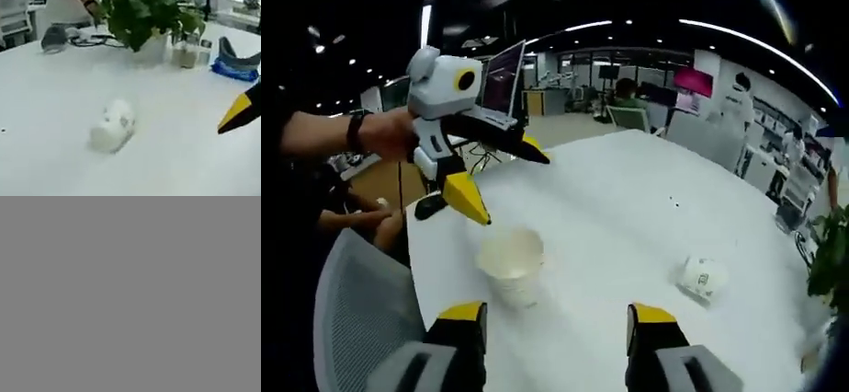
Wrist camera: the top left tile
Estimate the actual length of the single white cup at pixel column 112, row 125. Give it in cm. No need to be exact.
Approx. 10cm.

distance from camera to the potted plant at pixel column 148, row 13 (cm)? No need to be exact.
Approx. 66cm.

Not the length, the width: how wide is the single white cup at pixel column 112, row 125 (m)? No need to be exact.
Approx. 0.06m.

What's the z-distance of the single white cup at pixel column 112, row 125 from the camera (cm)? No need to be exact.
Approx. 39cm.

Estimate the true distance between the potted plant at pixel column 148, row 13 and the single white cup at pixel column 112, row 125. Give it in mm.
Approx. 429mm.

